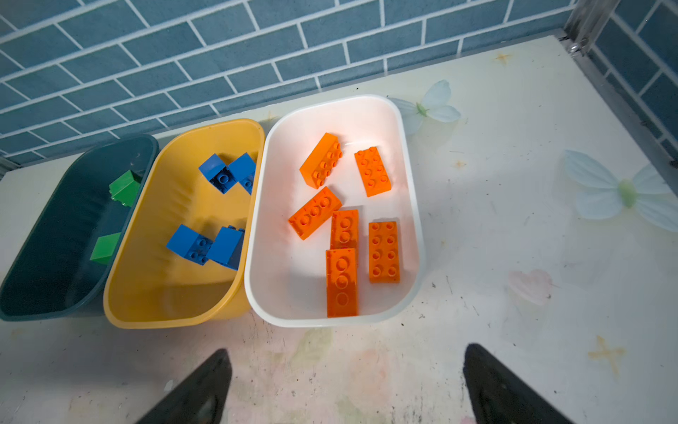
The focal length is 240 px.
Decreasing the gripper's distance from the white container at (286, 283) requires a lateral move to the left.
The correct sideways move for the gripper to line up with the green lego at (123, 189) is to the left.
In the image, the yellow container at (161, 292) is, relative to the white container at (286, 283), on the left.
